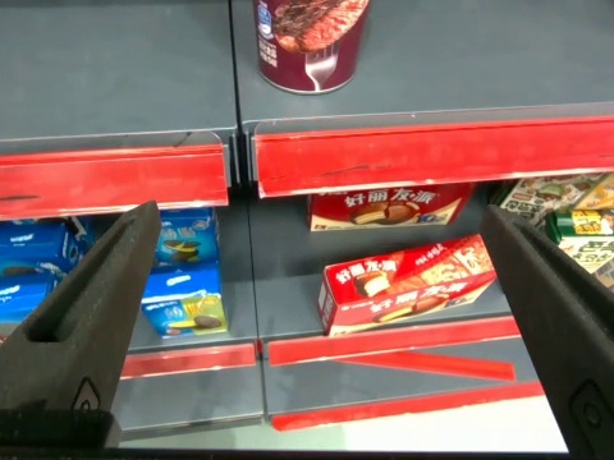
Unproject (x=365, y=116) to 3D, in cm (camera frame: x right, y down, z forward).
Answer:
(3.3, -6.6, 24.6)

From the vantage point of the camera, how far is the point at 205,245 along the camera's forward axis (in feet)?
1.73

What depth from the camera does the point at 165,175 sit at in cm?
24.0

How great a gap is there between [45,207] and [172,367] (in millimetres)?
341

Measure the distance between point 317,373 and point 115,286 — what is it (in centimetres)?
76.0

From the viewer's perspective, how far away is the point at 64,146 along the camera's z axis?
9.29 inches

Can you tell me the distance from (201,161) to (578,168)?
24.0 cm

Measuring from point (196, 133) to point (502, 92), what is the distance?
18.7 cm

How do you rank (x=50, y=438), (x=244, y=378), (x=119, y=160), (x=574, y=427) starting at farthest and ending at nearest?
1. (x=244, y=378)
2. (x=119, y=160)
3. (x=574, y=427)
4. (x=50, y=438)

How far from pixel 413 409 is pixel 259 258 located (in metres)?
0.48

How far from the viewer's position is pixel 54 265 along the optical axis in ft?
1.51

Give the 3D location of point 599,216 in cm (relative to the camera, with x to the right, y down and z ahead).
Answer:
(34.7, -1.6, 51.0)

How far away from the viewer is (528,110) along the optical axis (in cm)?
25.8

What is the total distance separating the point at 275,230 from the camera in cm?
60.5

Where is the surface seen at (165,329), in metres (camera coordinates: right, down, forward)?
(-0.165, 0.115, 0.483)

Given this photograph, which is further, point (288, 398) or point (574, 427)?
point (288, 398)

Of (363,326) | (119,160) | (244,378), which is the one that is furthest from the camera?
(244,378)

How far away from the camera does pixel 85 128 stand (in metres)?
0.24

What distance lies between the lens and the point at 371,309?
0.49 meters

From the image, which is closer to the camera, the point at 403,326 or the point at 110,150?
the point at 110,150

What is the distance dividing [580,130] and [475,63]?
0.253ft

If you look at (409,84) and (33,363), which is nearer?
(33,363)

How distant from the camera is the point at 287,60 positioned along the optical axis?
23.6cm
